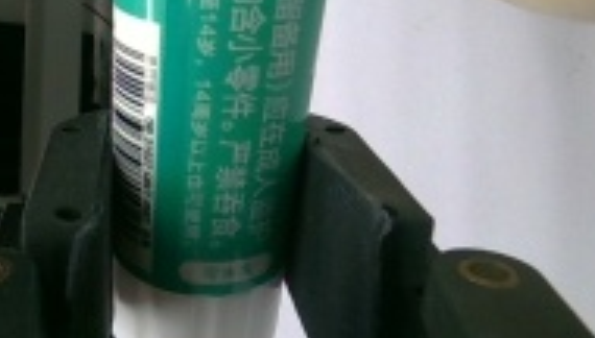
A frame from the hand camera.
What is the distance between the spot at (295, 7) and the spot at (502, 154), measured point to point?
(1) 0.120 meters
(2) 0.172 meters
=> (2)
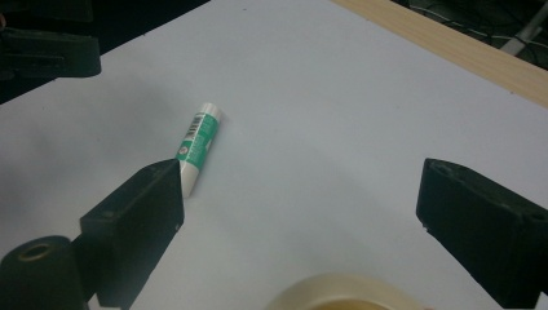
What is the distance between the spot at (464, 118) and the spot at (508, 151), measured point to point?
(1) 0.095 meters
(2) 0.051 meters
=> (2)
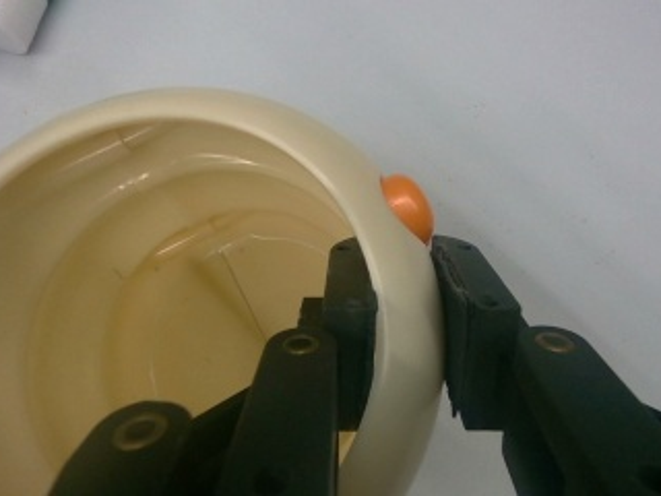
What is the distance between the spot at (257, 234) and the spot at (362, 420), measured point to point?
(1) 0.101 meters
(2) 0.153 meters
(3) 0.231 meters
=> (1)
